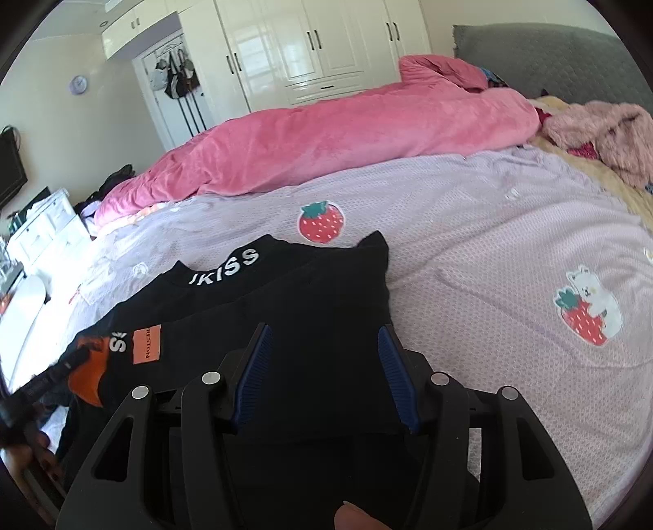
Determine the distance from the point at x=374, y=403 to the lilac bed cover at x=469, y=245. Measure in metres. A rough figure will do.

roughly 0.18 metres

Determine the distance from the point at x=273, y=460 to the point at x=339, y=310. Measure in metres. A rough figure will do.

roughly 0.12 metres

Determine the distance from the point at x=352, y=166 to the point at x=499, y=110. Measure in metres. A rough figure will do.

roughly 0.39 metres

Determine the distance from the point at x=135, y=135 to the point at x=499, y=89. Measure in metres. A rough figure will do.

roughly 3.26 metres

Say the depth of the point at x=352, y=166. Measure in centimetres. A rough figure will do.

roughly 38 centimetres

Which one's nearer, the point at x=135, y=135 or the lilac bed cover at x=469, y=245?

the lilac bed cover at x=469, y=245

